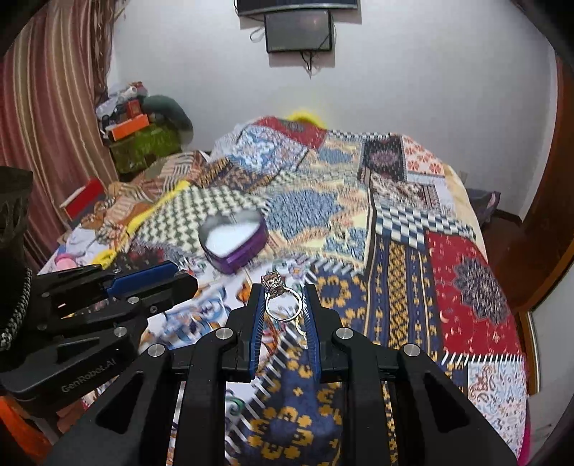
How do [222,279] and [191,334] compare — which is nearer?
[191,334]

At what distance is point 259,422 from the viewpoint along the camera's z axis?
11.1 centimetres

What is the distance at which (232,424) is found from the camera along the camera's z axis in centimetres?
10.8

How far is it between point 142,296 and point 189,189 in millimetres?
423

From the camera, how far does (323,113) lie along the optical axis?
1270 millimetres

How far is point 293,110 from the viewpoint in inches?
51.45

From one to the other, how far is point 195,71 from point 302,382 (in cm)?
182.8

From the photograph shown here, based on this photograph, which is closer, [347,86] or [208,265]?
[208,265]

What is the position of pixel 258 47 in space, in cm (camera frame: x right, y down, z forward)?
(-13.7, -122.4, 104.2)

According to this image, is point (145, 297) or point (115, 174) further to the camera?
point (115, 174)

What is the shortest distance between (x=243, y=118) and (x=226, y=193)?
1.25 meters

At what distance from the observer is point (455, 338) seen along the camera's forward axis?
15.6 cm

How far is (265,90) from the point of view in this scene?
4.106ft

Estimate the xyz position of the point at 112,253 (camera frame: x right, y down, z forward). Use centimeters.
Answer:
(-52.3, 5.1, 55.0)

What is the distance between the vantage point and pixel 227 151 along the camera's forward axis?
24.36 inches

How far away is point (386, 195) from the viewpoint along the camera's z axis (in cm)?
40.8

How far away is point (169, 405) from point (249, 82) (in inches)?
63.83

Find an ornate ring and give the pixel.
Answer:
(282, 299)
